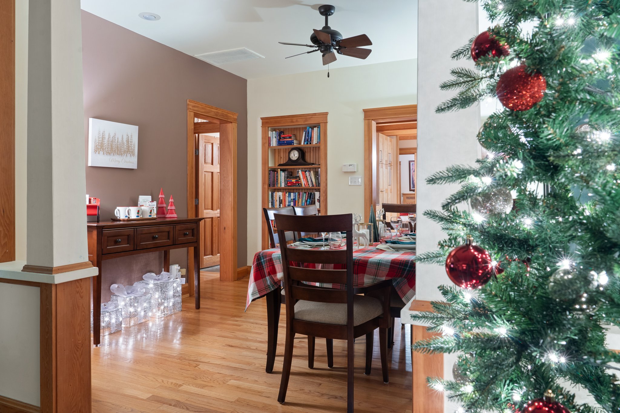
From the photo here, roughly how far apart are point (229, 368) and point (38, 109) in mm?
1857

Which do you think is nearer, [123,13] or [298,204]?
[123,13]

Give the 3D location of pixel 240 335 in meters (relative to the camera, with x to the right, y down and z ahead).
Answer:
(-0.57, 1.06, 3.30)

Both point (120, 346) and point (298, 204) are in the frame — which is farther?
point (298, 204)

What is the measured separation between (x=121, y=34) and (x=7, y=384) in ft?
10.9

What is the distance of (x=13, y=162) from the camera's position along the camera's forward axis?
2.12m

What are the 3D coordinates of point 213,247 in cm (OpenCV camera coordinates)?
(-164, 71, 686)

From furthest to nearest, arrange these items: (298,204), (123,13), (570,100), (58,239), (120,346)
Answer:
1. (298,204)
2. (123,13)
3. (120,346)
4. (58,239)
5. (570,100)

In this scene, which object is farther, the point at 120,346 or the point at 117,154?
the point at 117,154

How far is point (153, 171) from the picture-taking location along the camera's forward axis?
4.33 m

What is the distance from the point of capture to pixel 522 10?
0.73 metres

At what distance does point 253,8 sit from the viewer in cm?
367

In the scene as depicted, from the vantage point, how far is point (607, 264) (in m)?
0.63

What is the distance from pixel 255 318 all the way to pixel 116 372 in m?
1.39

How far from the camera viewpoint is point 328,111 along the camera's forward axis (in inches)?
216

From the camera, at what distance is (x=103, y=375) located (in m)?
2.56

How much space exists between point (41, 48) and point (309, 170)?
13.7ft

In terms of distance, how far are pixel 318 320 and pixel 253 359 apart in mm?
919

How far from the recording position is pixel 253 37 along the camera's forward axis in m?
4.31

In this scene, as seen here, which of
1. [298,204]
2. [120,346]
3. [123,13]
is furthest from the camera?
[298,204]

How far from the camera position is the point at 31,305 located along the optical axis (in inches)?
74.8

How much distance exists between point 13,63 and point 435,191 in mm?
2266

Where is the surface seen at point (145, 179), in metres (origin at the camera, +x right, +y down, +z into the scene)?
(-1.73, -0.28, 4.23)
